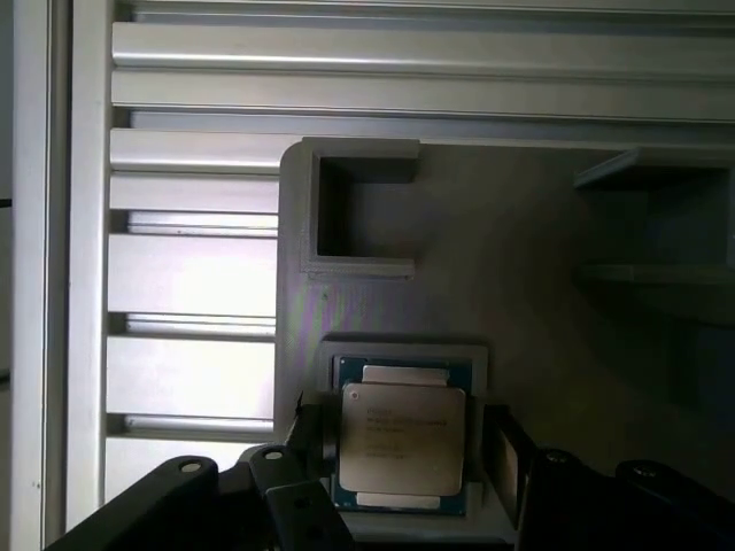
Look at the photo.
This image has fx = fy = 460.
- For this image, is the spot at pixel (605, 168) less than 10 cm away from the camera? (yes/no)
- No
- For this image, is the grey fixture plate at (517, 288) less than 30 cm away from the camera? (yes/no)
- Yes
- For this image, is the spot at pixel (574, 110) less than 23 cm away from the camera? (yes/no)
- Yes
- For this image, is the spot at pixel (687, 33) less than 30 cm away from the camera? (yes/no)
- Yes
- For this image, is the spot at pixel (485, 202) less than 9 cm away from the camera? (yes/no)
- No
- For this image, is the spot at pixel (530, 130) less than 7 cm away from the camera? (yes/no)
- No
